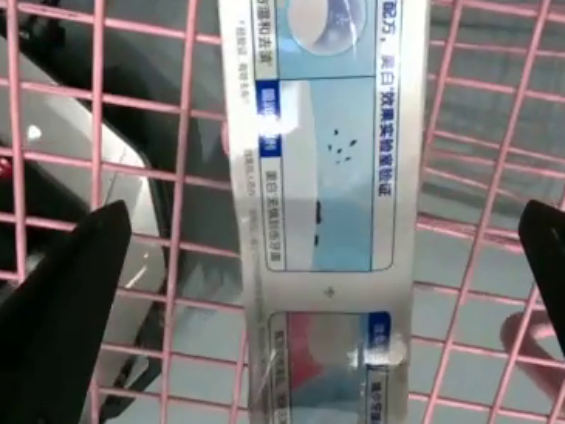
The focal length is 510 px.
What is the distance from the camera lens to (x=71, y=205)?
0.593 metres

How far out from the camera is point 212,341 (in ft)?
2.498

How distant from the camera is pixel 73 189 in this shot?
58.9cm

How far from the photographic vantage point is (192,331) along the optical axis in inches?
29.93

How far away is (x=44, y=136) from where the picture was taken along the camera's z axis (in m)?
0.580

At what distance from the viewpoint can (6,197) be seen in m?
0.587

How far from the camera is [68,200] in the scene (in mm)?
591
